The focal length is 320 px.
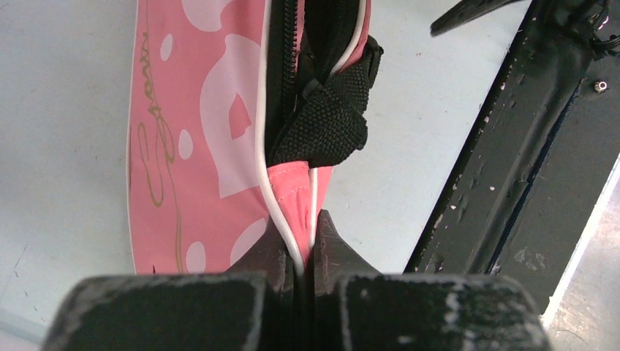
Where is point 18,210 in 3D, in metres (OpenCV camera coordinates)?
(-0.259, 0.031, 0.275)

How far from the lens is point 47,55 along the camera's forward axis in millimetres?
278

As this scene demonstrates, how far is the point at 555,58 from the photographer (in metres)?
0.28

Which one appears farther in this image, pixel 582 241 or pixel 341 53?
pixel 582 241

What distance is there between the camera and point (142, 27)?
0.851ft

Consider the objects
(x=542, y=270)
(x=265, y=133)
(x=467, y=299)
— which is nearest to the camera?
(x=467, y=299)

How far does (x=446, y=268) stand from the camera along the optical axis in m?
0.28

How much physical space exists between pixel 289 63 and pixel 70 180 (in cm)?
27.7

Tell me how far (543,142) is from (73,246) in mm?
426

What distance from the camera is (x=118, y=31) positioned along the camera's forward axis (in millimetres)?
278

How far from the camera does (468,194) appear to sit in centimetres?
27.6

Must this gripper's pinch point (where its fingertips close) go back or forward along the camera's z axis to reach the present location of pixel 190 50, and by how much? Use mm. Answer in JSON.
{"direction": "forward", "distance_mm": 41}

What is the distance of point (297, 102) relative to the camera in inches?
3.76

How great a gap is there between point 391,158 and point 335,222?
75 mm

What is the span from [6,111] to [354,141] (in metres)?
0.34

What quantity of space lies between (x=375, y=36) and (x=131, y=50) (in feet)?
0.71

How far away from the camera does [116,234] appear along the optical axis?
27.5 centimetres

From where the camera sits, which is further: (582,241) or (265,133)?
(582,241)

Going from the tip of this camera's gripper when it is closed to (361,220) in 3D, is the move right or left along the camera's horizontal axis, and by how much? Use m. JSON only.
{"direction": "right", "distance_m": 0.046}

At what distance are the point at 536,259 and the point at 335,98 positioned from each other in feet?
0.91

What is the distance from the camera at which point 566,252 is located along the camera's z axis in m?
0.27

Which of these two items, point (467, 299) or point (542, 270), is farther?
point (542, 270)

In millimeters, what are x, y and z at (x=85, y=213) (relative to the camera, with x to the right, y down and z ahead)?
(-201, 33, 275)

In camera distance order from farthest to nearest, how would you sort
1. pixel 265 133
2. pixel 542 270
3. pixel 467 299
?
1. pixel 542 270
2. pixel 265 133
3. pixel 467 299

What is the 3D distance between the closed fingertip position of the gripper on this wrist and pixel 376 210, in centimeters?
14.2

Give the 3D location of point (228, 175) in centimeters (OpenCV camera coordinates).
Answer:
(-4.4, -0.1, 16.6)

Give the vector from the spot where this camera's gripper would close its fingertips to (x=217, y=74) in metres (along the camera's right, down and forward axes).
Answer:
(-0.049, -0.073, 0.019)
